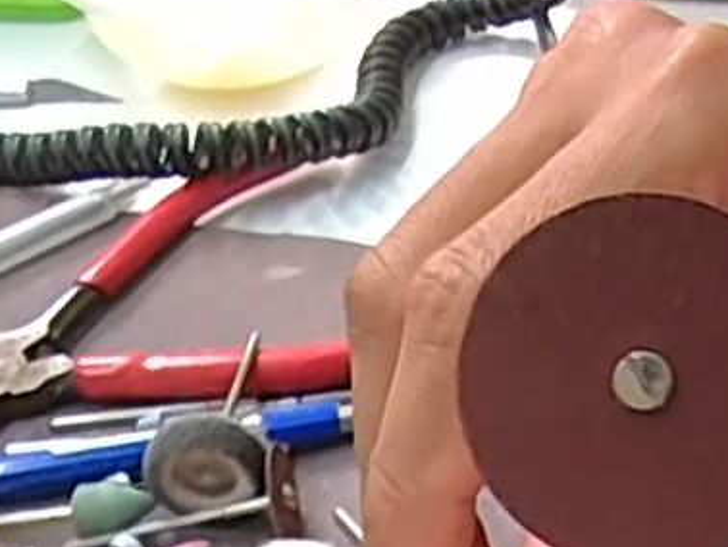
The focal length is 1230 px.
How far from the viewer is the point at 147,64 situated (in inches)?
15.07

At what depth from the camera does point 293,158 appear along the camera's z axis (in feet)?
1.100

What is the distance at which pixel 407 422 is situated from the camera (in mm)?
153

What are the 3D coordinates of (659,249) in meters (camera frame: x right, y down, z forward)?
(0.026, -0.002, 0.107)

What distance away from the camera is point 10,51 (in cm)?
41.8

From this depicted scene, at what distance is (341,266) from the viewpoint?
1.037 feet

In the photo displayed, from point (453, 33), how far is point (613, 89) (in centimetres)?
24.3

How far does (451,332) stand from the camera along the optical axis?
0.150 m

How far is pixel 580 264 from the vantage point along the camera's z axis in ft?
0.355

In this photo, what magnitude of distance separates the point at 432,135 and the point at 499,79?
0.129 ft

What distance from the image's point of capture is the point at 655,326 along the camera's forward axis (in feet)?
0.351

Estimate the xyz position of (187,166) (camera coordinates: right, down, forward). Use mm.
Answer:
(-44, -28, 324)

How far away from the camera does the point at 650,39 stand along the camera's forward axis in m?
0.170

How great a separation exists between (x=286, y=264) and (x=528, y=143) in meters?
0.154

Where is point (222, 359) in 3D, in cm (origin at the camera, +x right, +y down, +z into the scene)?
(-3.0, 1.8, 28.3)
